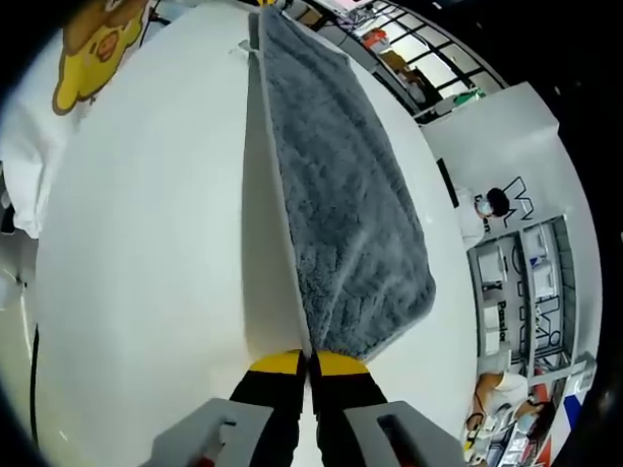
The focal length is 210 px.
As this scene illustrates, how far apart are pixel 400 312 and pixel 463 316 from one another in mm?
528

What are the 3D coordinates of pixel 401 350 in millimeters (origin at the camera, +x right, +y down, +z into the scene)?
(118, 150, 230)

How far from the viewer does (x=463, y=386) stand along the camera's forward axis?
43.6 centimetres

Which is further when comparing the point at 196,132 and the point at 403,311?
the point at 403,311

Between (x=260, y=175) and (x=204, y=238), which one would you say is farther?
(x=260, y=175)

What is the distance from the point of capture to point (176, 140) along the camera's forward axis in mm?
129

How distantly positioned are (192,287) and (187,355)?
4.2 cm

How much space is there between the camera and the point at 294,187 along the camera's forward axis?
175 millimetres

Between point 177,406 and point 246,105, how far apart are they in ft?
0.857

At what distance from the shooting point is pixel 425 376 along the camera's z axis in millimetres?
259

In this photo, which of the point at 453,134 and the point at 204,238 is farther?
the point at 453,134

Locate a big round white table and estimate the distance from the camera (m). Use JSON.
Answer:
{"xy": [144, 292], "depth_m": 0.090}

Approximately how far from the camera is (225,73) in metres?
0.183

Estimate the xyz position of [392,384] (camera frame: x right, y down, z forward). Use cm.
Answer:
(10.0, 18.1, 19.9)

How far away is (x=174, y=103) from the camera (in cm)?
13.3

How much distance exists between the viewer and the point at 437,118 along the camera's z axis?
2.123 m

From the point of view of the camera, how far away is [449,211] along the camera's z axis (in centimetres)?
74.8

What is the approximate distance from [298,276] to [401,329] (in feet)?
0.487
